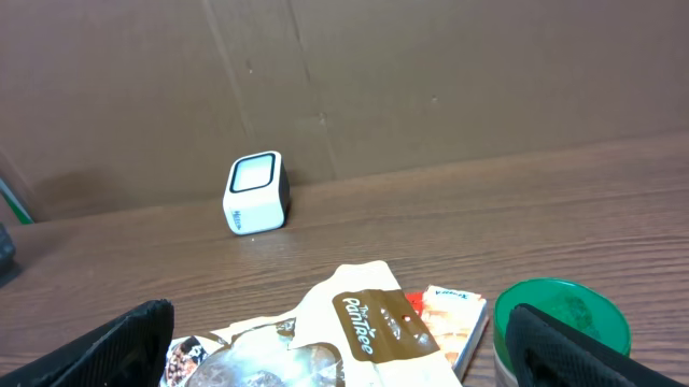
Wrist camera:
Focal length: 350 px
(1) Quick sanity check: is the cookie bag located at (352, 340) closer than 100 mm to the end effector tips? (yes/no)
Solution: no
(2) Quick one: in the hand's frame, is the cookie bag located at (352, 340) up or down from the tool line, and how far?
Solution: down by 124 mm
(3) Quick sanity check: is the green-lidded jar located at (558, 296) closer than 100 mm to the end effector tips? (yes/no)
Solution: no
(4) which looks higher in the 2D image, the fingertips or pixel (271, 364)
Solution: the fingertips
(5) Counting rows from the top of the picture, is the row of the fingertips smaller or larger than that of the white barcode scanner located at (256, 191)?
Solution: larger
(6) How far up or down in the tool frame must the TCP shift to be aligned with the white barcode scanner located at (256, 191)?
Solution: down by 142 mm
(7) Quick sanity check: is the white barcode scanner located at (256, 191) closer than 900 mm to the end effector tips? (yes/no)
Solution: yes
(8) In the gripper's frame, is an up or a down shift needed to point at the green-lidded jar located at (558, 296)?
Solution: down
